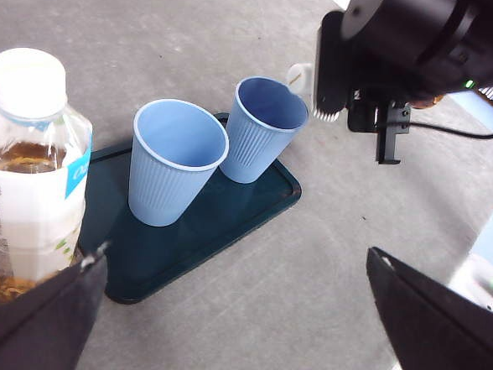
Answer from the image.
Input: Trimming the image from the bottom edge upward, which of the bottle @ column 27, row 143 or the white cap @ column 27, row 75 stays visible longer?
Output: the white cap
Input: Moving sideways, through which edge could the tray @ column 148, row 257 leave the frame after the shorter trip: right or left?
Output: left
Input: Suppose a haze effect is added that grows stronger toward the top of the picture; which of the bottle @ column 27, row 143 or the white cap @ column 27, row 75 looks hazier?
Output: the white cap
